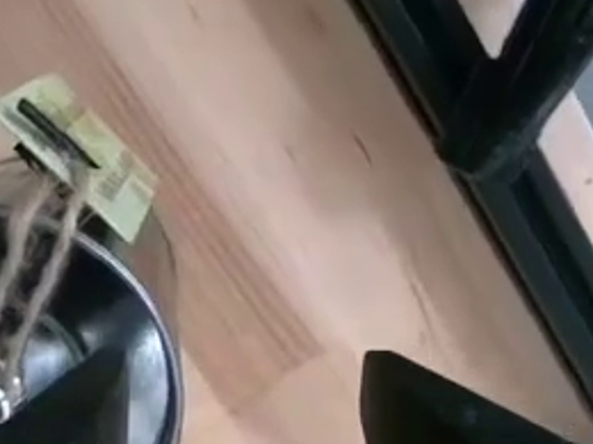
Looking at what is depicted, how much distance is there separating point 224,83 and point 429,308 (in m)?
0.10

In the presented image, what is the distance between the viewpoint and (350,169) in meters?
0.23

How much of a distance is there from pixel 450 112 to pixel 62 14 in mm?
112

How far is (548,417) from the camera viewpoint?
9.91 inches

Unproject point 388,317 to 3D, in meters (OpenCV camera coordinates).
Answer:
(0.028, 0.030, 0.237)

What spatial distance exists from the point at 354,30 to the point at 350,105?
2.1 centimetres

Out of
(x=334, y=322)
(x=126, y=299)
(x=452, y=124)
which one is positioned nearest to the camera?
(x=126, y=299)

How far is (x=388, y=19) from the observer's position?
21.2 centimetres

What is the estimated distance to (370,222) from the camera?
0.757 ft

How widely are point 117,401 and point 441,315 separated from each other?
0.544 feet

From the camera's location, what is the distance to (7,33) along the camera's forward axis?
201 millimetres

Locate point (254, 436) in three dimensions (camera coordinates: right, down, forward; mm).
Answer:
(-14, 69, 235)

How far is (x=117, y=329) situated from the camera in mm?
130

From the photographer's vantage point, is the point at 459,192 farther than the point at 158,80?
Yes

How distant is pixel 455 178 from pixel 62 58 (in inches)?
4.79

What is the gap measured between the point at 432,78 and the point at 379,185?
3.5 centimetres

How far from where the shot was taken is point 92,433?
7.6cm

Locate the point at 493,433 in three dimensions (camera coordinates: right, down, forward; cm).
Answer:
(2.0, 2.2, 7.9)

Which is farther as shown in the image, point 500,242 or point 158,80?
point 500,242

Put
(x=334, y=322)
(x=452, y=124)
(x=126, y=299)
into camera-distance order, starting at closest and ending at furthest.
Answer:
1. (x=126, y=299)
2. (x=452, y=124)
3. (x=334, y=322)

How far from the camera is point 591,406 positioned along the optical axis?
0.25m

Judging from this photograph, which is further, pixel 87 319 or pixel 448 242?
pixel 448 242

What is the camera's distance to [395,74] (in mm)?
225
